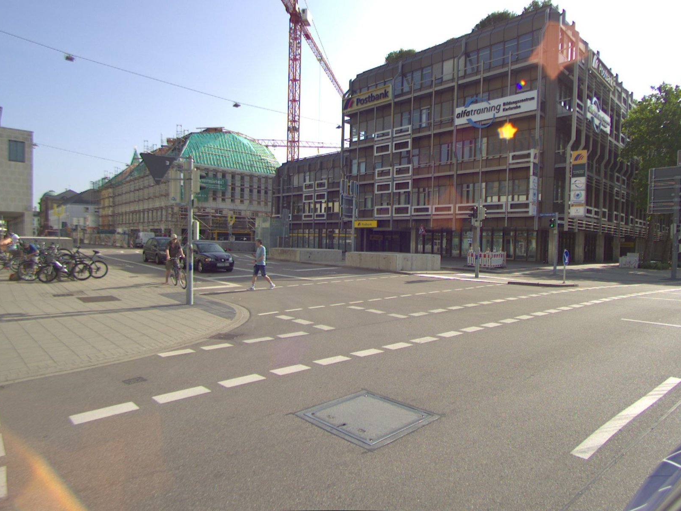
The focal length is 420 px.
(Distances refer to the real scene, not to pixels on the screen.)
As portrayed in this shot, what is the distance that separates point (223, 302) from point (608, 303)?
10174 mm

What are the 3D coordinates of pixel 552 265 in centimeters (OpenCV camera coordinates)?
(1576, 71, 3158)

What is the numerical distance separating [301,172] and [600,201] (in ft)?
123

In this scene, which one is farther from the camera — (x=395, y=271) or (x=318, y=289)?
(x=395, y=271)

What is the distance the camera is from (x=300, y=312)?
385 inches

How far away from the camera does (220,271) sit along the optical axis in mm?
20587

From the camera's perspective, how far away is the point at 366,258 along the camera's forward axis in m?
22.8

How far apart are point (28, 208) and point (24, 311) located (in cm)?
5483

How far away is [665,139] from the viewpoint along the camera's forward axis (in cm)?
3317

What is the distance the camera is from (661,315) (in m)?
9.41

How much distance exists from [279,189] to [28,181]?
3252 cm

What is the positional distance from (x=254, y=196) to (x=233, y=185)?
483cm

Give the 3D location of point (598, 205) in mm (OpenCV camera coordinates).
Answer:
(26677, -5016, 43817)

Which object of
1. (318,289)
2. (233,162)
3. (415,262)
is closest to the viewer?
(318,289)

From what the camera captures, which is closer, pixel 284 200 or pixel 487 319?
pixel 487 319

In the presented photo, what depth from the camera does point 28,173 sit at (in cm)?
5293

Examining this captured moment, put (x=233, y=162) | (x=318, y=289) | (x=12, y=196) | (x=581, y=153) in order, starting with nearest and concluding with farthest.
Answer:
(x=318, y=289) → (x=581, y=153) → (x=12, y=196) → (x=233, y=162)

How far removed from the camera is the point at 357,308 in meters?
10.4

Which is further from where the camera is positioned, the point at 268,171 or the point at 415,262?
the point at 268,171

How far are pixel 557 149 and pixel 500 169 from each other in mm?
4679

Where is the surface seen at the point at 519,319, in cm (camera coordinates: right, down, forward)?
(378, 129, 896)

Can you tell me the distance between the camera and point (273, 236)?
50.2 m

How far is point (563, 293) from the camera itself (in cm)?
1355
